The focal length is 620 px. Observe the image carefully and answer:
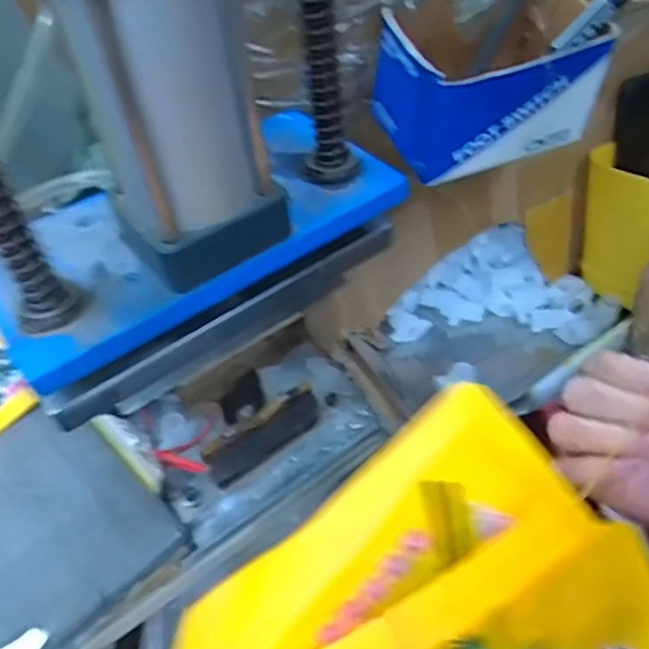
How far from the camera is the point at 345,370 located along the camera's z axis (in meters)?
0.567

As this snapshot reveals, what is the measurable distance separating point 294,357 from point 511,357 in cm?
20.5

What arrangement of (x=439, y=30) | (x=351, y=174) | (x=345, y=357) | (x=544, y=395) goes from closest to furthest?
(x=351, y=174) → (x=439, y=30) → (x=544, y=395) → (x=345, y=357)

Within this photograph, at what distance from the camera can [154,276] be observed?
0.327 meters

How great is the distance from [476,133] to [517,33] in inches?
4.36

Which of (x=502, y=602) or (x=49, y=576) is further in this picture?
(x=49, y=576)

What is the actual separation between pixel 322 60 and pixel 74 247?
17.1 centimetres

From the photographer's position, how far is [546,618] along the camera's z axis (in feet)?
0.775

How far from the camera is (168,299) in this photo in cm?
31.6

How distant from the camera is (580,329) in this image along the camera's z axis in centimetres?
55.3

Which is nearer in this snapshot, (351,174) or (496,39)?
(351,174)

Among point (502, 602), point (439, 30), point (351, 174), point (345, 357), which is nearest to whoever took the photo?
point (502, 602)

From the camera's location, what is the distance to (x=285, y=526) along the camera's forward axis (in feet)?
1.977

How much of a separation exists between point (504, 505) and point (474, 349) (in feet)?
1.084

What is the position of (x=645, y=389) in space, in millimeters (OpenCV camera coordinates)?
(147, 30, 284)

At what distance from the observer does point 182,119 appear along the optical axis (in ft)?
0.895

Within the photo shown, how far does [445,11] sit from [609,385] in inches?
10.18

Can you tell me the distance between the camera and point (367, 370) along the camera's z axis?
1.774ft

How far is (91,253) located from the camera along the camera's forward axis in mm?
344

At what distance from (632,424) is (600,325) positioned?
11.36 inches

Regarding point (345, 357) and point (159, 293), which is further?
point (345, 357)

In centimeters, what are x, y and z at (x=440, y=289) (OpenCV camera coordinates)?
(11.0, -3.3, 58.6)

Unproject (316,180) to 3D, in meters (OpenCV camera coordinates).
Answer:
(-0.005, -0.086, 0.369)
